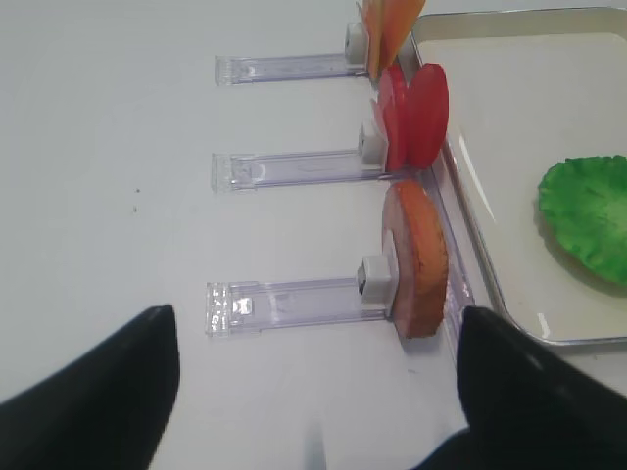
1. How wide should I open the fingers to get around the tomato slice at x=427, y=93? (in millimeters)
around 32 mm
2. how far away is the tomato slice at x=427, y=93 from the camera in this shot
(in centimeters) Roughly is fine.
around 36 cm
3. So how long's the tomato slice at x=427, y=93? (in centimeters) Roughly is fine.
around 8 cm
